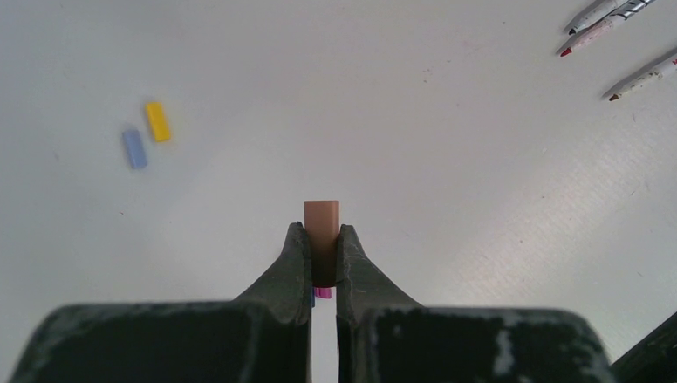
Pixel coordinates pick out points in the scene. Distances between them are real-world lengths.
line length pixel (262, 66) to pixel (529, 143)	21.1 cm.
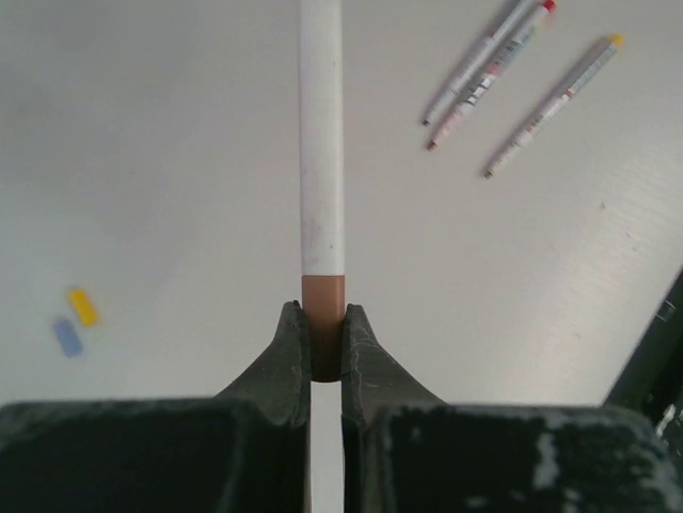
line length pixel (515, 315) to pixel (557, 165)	11.5 cm.
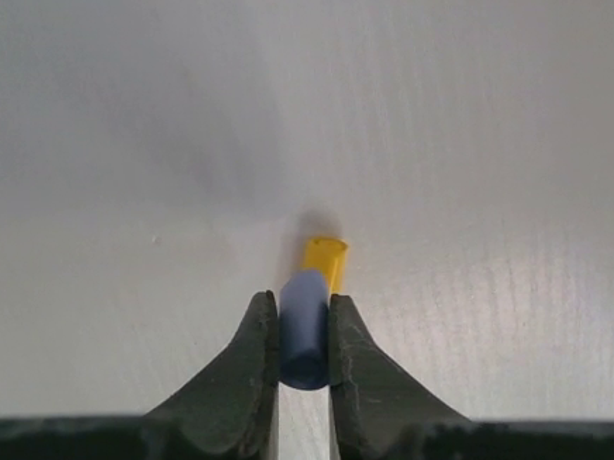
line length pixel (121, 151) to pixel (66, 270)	3.6 cm.
